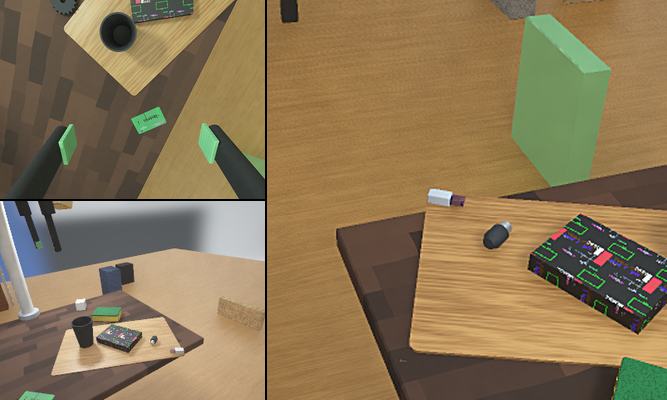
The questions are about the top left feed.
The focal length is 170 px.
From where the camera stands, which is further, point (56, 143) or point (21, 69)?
point (21, 69)

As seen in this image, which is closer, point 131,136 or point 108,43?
point 108,43

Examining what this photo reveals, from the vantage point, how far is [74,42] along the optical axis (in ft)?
1.332

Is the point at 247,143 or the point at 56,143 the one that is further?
the point at 247,143

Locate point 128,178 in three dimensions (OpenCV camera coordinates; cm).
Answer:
(-1.2, 25.1, 53.2)

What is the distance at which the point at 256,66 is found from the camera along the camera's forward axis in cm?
115.9

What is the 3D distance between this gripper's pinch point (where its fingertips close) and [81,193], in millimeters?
575

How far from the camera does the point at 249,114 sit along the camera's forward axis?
127.1 centimetres

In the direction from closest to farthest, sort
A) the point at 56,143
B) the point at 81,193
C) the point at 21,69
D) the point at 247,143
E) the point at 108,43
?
1. the point at 56,143
2. the point at 108,43
3. the point at 21,69
4. the point at 81,193
5. the point at 247,143

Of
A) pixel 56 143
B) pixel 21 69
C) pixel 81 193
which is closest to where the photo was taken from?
pixel 56 143

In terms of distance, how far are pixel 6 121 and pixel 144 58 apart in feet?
1.420

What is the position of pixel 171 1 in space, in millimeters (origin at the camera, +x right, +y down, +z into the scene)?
(83, -206, 350)

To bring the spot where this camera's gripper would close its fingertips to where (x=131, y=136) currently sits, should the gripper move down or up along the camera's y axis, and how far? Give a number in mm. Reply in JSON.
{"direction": "down", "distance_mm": 86}

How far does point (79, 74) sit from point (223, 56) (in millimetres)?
1071

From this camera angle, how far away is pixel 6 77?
0.440 m

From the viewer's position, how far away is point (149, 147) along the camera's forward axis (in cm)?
49.3

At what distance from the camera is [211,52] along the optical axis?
113.8cm

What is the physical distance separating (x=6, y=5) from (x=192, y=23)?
43.0 cm

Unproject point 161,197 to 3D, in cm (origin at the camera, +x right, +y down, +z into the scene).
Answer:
(27.1, 91.2, 155.7)

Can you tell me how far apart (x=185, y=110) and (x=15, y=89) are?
1.106 m

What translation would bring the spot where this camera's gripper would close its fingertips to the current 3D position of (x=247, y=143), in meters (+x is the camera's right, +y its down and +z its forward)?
(0.936, 0.340, 1.254)

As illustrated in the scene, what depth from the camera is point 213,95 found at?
1.234 m

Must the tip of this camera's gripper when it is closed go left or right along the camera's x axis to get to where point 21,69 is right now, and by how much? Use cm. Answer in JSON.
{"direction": "left", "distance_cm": 29.2}

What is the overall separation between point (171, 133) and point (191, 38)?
41.51 inches

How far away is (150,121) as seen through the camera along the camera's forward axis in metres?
0.466

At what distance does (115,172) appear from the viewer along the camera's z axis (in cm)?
52.7

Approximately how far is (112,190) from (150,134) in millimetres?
241
